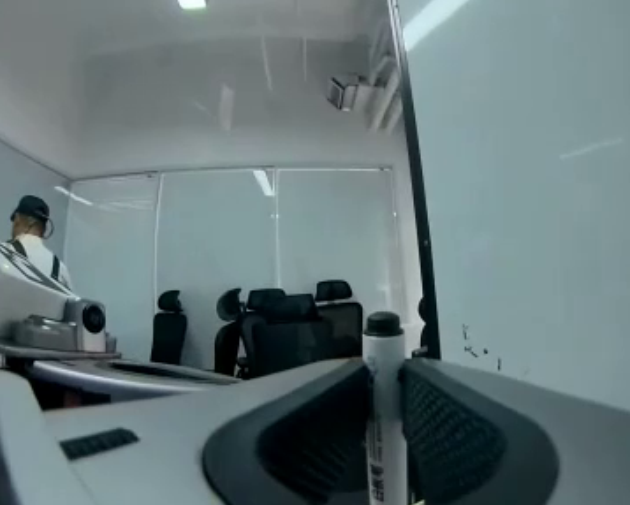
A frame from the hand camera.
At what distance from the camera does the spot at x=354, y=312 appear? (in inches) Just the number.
90.6
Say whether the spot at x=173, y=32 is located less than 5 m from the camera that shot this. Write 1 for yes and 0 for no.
1
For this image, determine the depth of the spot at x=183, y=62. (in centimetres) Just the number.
256.1
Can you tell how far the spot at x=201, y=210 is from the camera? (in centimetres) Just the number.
249.3
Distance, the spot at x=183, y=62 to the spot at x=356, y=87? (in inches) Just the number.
78.7
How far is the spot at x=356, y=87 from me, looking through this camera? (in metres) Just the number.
2.246
